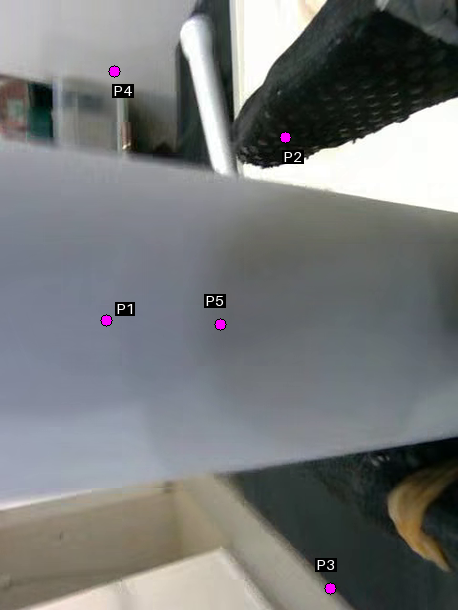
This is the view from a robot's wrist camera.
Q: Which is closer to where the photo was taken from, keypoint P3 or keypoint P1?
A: Keypoint P1.
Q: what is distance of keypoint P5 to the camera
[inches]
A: 2.0 inches.
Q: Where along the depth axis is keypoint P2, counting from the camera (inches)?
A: 3.3 inches.
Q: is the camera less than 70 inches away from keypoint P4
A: Yes.
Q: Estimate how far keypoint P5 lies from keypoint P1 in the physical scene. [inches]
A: 0.6 inches.
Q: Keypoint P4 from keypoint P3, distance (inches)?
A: 37.5 inches.
